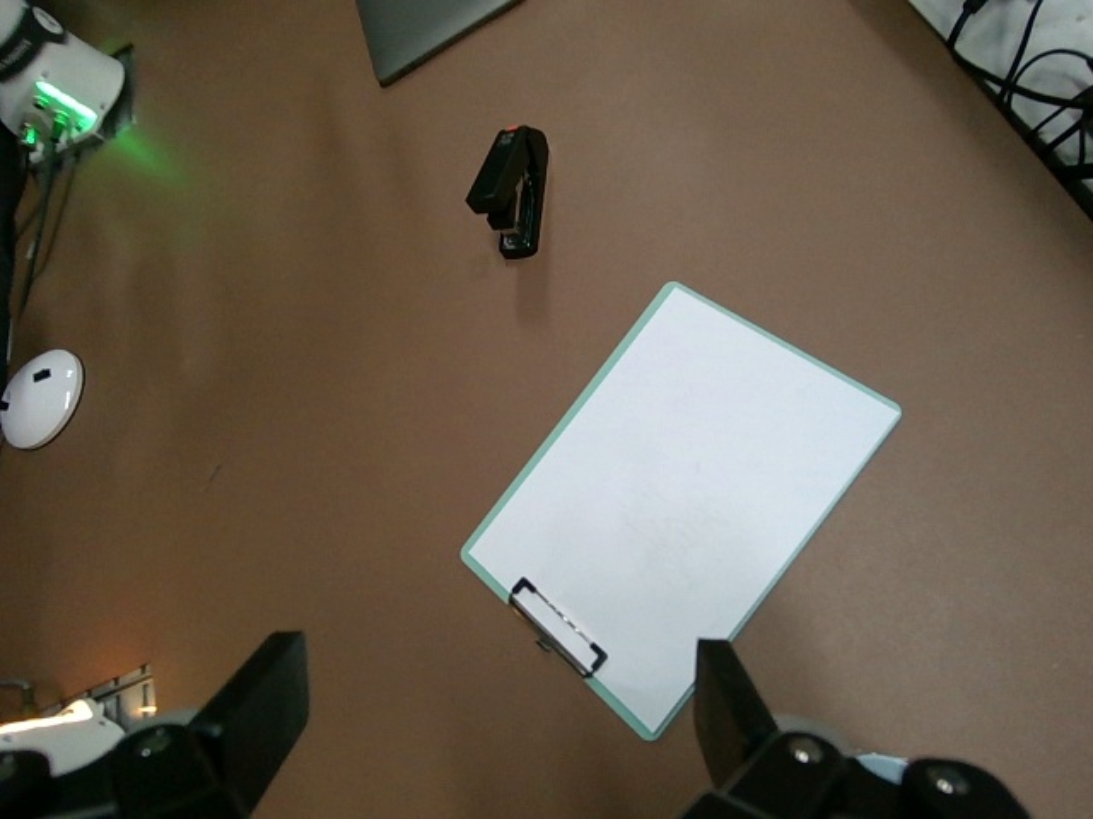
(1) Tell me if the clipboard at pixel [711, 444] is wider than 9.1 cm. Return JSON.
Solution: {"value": true}
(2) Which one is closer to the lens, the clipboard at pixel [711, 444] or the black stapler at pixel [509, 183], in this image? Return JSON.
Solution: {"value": "clipboard"}
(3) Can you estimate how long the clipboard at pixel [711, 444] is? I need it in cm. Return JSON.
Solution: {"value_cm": 30.5}
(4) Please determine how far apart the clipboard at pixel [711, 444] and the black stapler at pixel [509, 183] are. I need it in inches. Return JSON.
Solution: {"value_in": 11.9}
